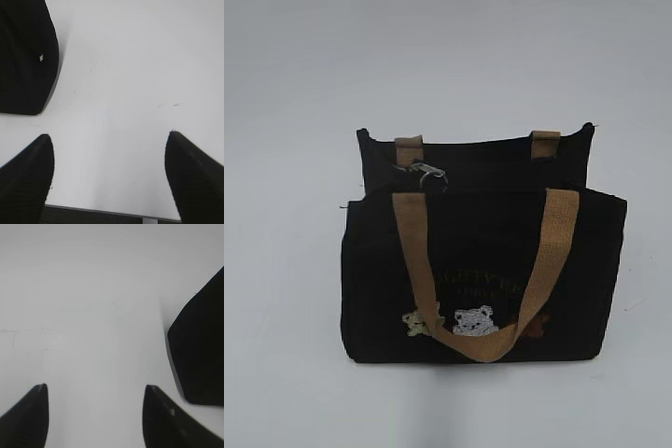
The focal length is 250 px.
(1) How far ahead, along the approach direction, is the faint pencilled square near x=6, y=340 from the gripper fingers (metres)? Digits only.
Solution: 0.210
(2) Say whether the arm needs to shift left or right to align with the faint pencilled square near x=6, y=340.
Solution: left
